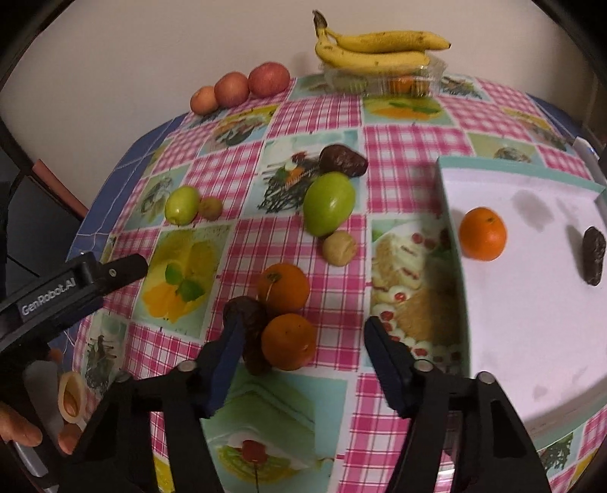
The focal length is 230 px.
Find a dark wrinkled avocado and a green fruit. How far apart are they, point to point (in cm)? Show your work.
Dark wrinkled avocado: at (249, 308), depth ≈ 14.5 cm
Green fruit: at (329, 199), depth ≈ 16.1 cm
Offset across the image ≈ 9.2 cm
Depth offset = 16.1 − 14.5 = 1.6 cm
Total distance = √(offset across the image² + depth offset²) = √(9.2² + 1.6²) = 9.3 cm
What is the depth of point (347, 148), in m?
0.188
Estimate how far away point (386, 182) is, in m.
0.192
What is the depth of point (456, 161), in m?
0.152
